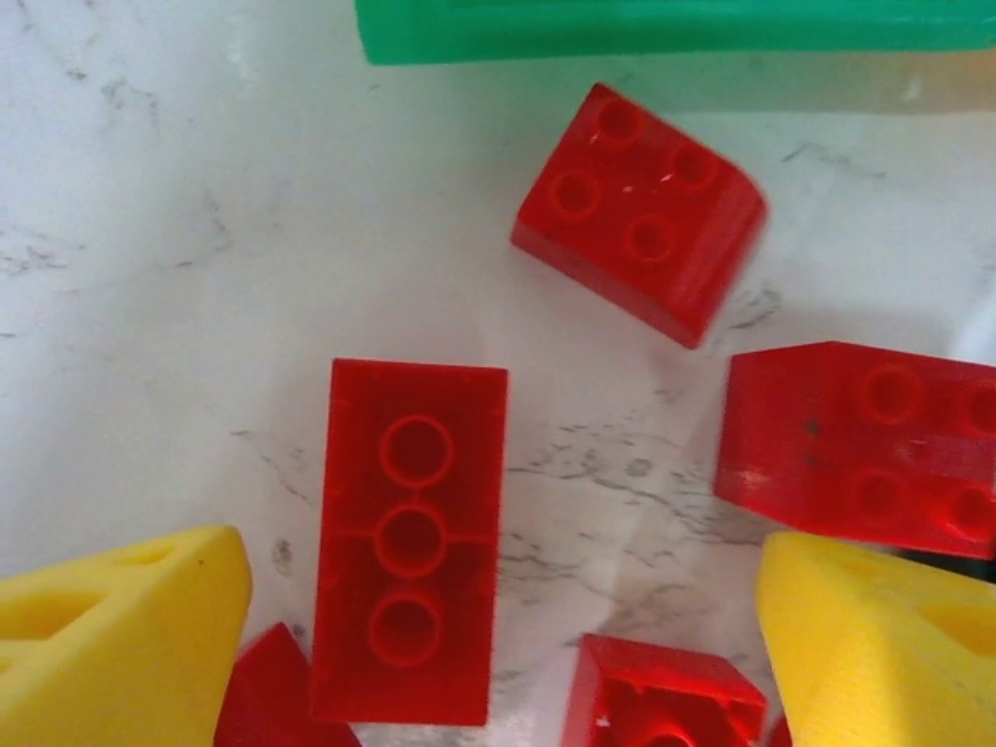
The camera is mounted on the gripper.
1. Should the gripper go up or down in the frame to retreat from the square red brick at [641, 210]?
Down
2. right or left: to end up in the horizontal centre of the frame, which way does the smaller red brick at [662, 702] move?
Left
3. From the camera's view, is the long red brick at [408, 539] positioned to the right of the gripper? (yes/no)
No
